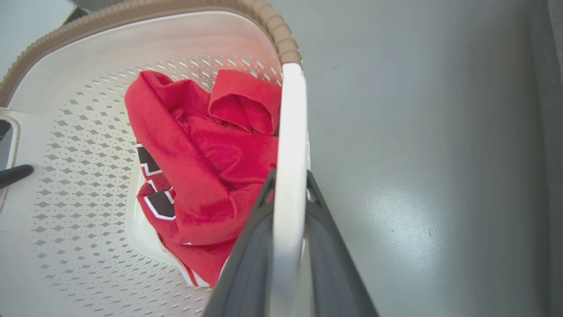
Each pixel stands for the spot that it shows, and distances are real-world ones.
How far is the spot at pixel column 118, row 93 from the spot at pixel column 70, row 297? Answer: ~19.6 cm
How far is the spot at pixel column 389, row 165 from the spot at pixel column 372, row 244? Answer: ~7.8 cm
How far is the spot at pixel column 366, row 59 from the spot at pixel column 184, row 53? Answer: ~18.1 cm
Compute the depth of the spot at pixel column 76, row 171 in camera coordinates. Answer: ~23.0 cm
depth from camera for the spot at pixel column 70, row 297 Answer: ~16.8 cm
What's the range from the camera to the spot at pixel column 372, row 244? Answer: ~20.7 cm
